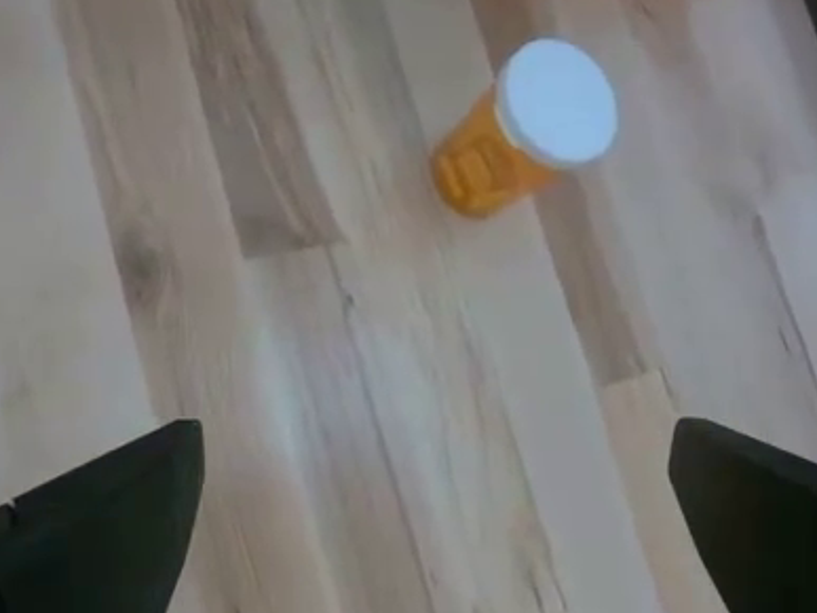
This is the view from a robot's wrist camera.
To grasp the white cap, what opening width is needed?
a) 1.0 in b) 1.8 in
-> b)
